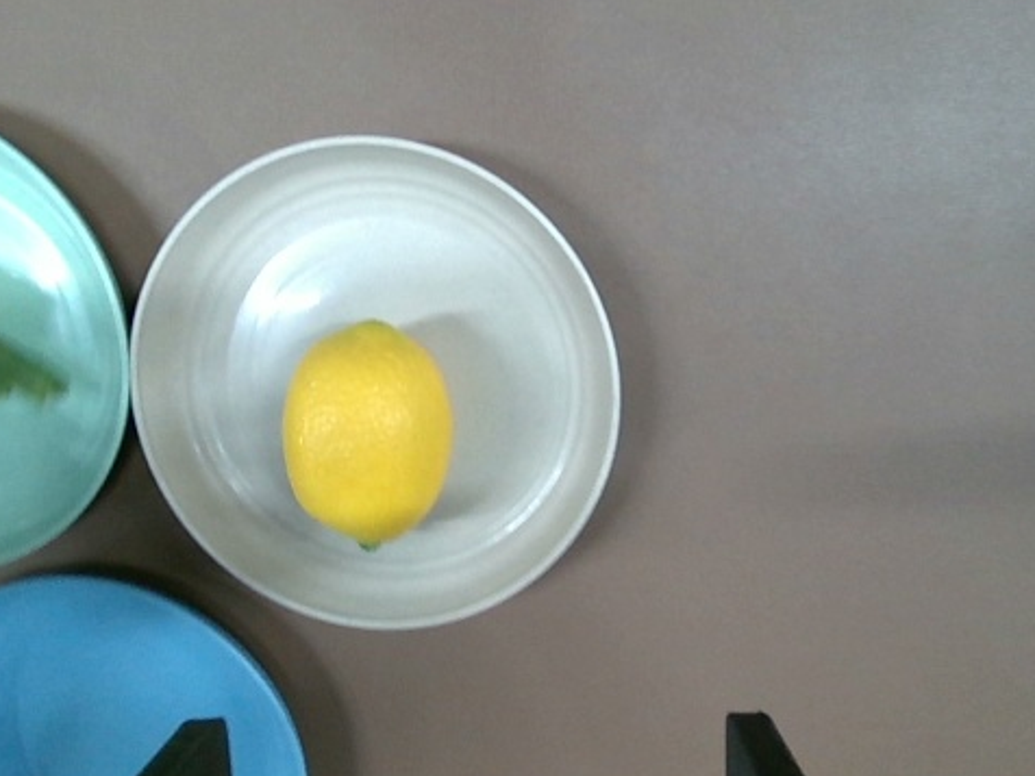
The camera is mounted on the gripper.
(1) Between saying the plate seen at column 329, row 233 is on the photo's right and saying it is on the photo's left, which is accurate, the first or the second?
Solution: the second
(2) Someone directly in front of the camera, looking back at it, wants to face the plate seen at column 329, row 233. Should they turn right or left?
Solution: right
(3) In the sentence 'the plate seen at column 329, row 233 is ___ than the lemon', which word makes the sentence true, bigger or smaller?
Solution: bigger
